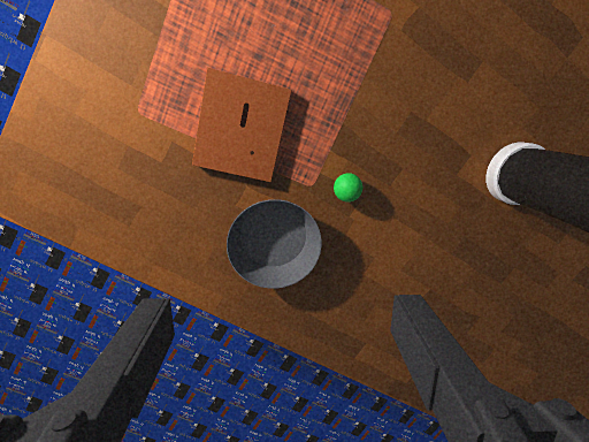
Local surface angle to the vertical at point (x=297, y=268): 23 degrees
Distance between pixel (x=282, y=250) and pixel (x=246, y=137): 17 centimetres
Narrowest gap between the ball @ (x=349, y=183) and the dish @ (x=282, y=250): 5 centimetres
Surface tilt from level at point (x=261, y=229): 0 degrees
